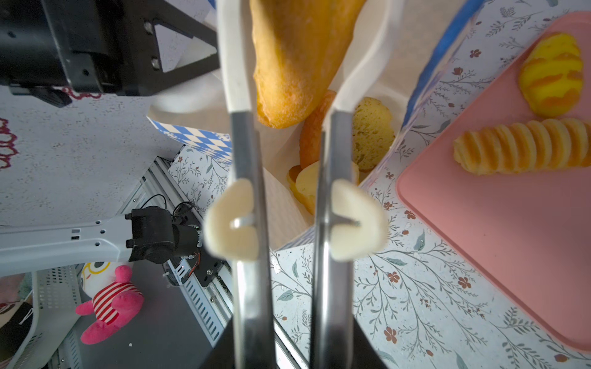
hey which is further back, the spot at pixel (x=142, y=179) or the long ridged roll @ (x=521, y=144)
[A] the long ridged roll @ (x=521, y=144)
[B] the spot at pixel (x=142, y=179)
[B]
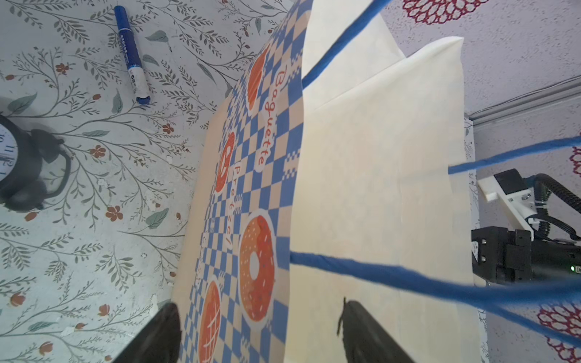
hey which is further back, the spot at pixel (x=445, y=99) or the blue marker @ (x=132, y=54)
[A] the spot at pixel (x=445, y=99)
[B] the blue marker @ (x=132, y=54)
[B]
